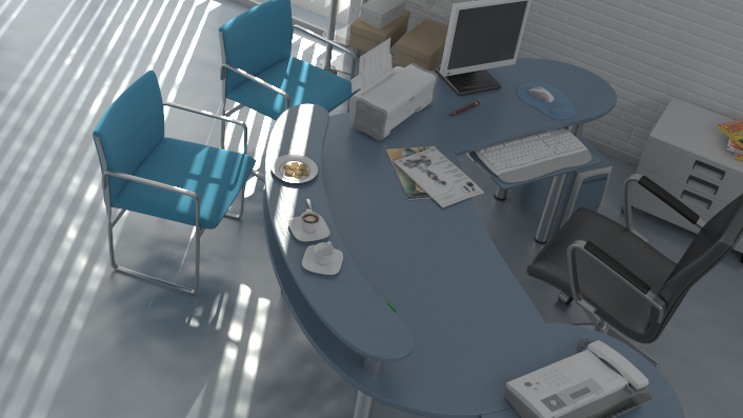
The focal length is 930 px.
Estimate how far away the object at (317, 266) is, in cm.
285.9
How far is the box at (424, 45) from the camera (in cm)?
504.9
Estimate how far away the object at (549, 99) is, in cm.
401.4
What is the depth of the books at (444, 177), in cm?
349.6
